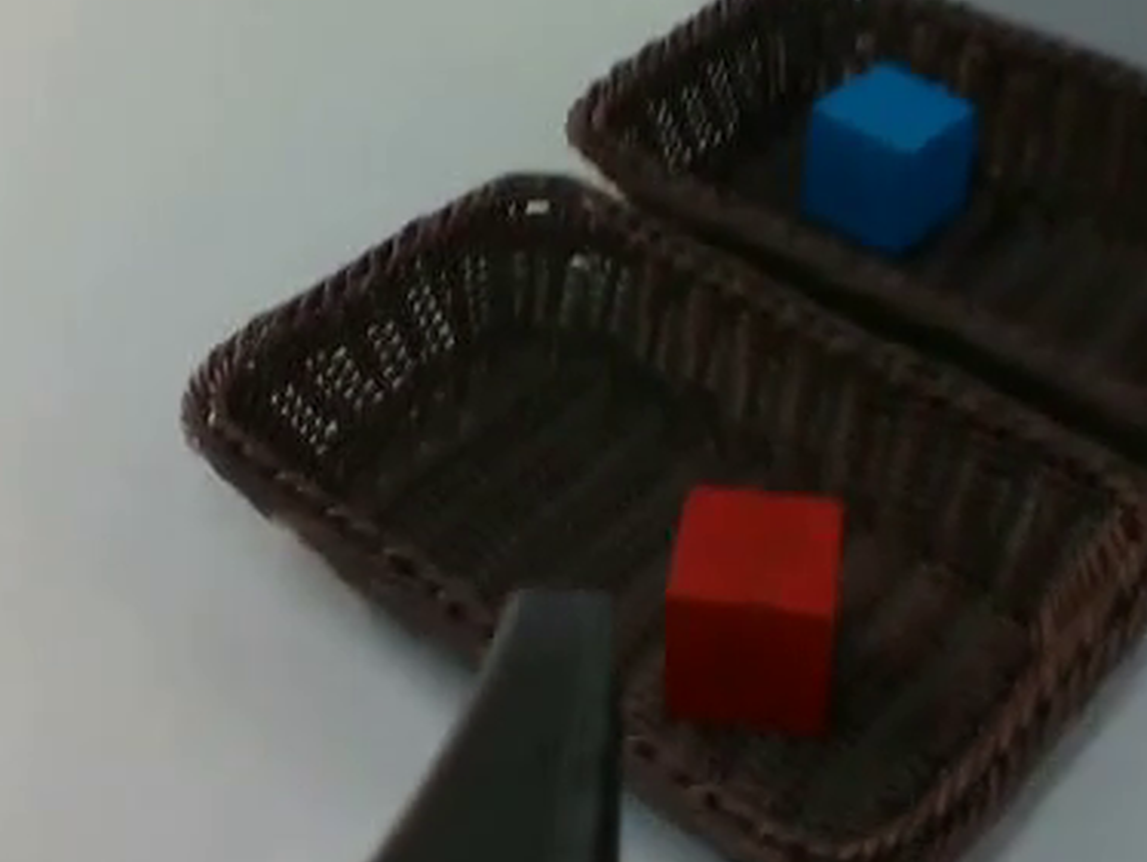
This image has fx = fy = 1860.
### I'm wondering whether the red cube at (752, 605) is less wide than 6.8 centimetres.
yes

### Depth of the blue cube at (884, 157) from the viewer? Give it in centimetres.
about 72.7 centimetres

### If I'm looking through this camera, how far away is the red cube at (752, 605)? Give it in centimetres.
about 54.3 centimetres

### What's the span of the red cube at (752, 605) along its longest direction? Give it in centimetres.
about 7.2 centimetres

